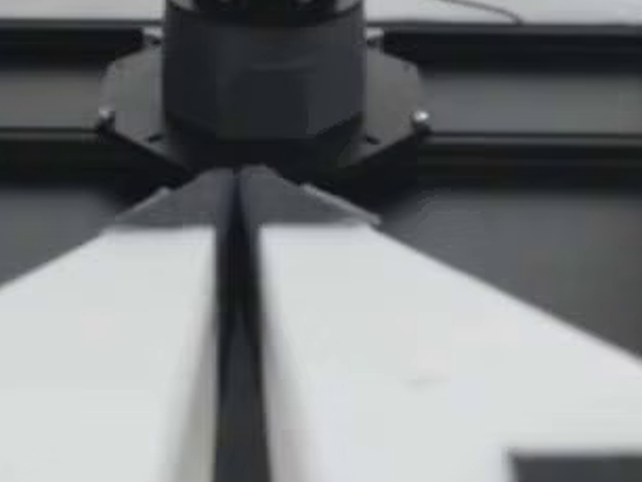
what's the gap in depth from the point at x=598, y=179 to the point at x=57, y=13
[inches] Round it.
10
Along the viewing direction, how far away is the point at x=466, y=70? [inches] Round it.
36
Depth reading at the point at x=347, y=66? [inches] Round it.
30
Find the distance between the point at x=418, y=89 and the camera. [inches] Round it.
32
Does the point at x=382, y=181 sit beyond the 20 inches mark from the camera?
Yes.
The point at x=578, y=189 is how far from the camera? [inches] Round it.
31
What distance is there between the point at x=466, y=70 and the point at x=418, y=89? [inches] Round it.
4
